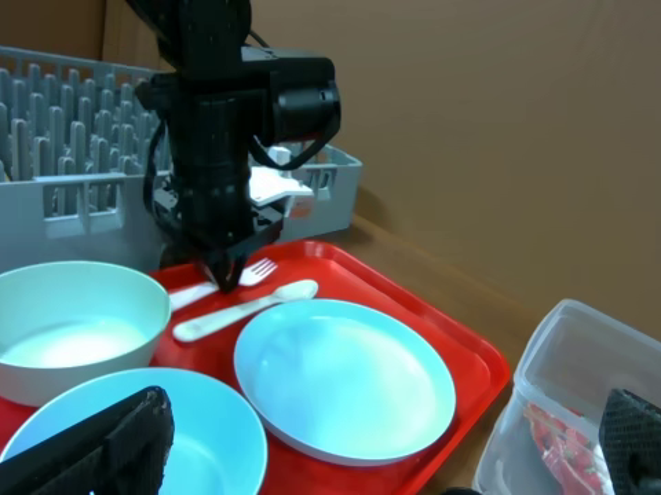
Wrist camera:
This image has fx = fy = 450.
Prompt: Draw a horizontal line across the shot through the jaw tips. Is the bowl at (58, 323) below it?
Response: no

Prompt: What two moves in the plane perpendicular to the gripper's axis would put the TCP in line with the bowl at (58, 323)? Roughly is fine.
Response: 10 in to the left, 5 in down

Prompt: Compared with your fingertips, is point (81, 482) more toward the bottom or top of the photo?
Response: bottom

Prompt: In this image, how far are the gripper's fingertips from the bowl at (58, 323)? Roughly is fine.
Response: 14 in

